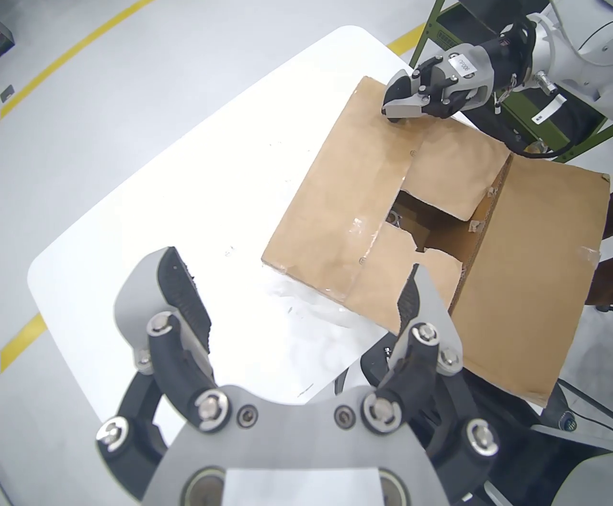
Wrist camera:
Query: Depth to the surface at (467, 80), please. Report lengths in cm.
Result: Looks like 23.7 cm.
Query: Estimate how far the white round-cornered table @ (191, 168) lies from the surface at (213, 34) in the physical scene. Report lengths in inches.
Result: Around 56.8 in, point to point.
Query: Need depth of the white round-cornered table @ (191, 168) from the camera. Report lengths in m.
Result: About 0.489 m from the camera.
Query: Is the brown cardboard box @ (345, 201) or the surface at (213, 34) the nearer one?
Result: The brown cardboard box @ (345, 201) is in front.
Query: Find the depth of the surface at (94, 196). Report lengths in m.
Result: It's roughly 1.159 m from the lens.
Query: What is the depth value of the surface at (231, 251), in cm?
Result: About 46.0 cm from the camera.
